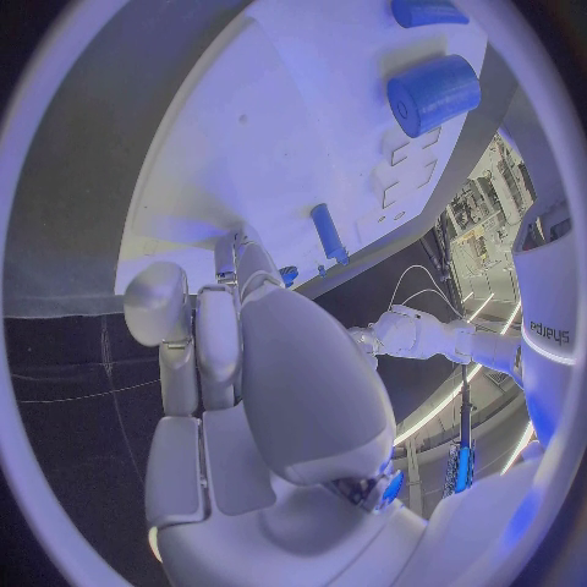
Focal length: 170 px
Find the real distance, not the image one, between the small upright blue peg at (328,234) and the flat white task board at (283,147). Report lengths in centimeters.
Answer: They're about 6.9 cm apart.
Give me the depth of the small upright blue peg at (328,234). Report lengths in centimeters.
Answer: I'd say 13.7 cm.
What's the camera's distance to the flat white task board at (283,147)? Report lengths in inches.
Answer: Its depth is about 3.6 in.
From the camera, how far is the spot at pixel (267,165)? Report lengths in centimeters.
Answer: Somewhere near 10.1 cm.
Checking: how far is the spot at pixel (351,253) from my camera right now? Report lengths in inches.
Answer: It's about 14.4 in away.
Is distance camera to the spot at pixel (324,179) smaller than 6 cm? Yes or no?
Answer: no
